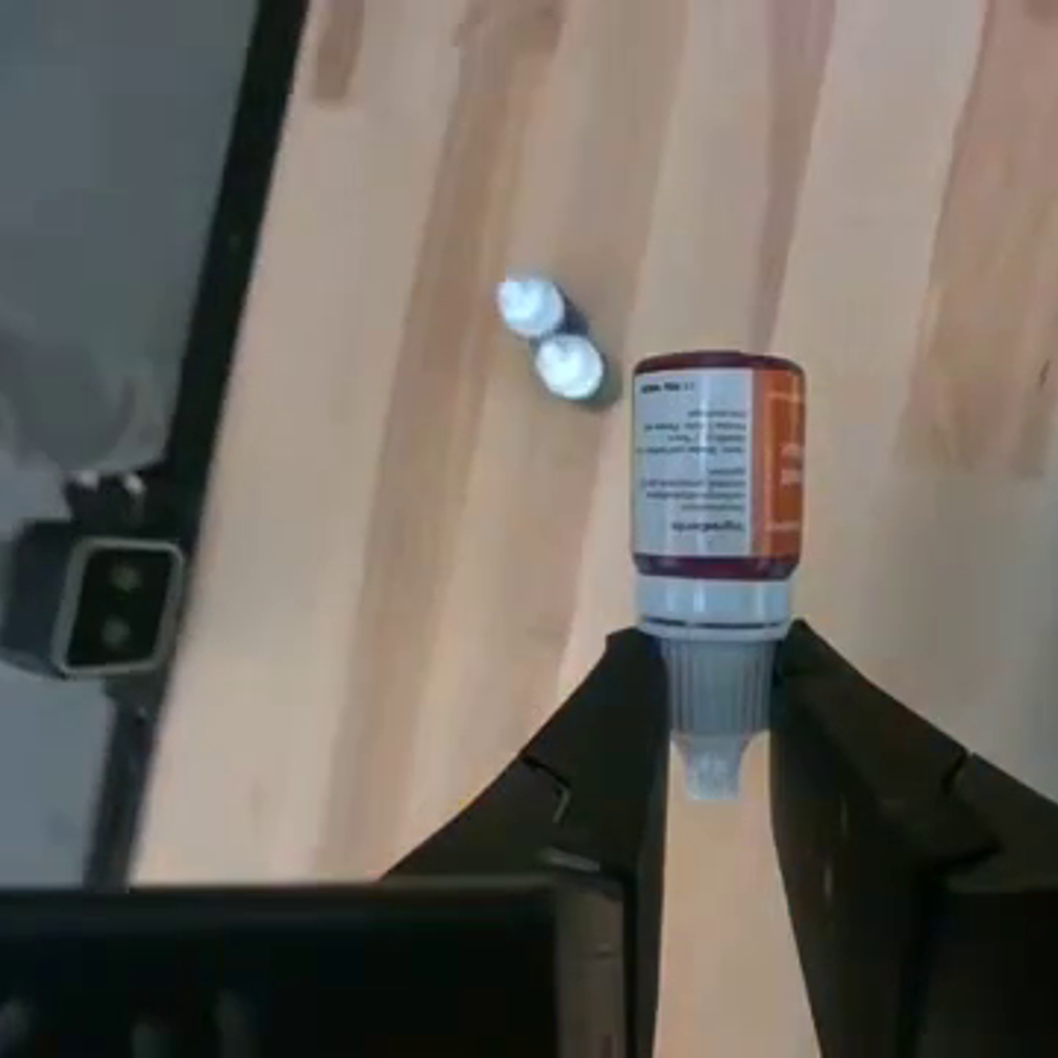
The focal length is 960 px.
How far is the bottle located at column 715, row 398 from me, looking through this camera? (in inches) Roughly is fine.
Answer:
4 in
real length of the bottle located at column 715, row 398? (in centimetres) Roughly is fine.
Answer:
5 cm
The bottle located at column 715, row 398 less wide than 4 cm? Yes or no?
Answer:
yes
